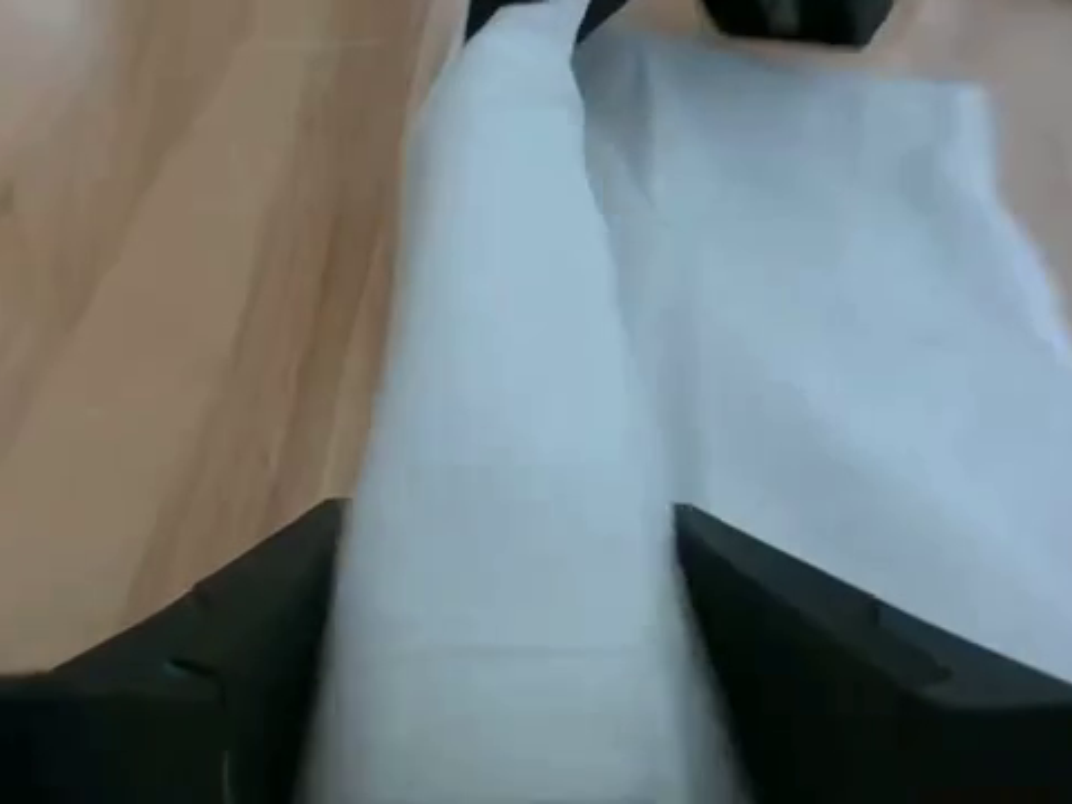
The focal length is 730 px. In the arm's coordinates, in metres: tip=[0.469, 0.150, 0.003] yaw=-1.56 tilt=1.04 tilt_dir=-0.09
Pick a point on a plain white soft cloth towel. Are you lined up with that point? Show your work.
Plain white soft cloth towel: pixel (496, 447)
Spot straight below the gripper: (518, 527)
Offset right in the picture ~ -0.007 m
Offset up in the picture ~ 0.002 m
Picture right, in the arm's axes = (cos(yaw), sin(yaw)) = (cos(-1.56), sin(-1.56)) = (0.011, -1.000)
Picture up, in the arm's axes = (-sin(yaw), cos(yaw)) = (1.000, 0.011)
Move = offset right * picture right + offset up * picture up = -0.007 * (0.011, -1.000) + 0.002 * (1.000, 0.011) = (0.002, 0.007) m
Goal = tip + move = (0.469, 0.150) + (0.002, 0.007) = (0.471, 0.157) m
Distance to move = sqrt(0.002**2 + 0.007**2) = 0.007 m
Lined up (within 0.02 m)? 0.007 < 0.02, so yes
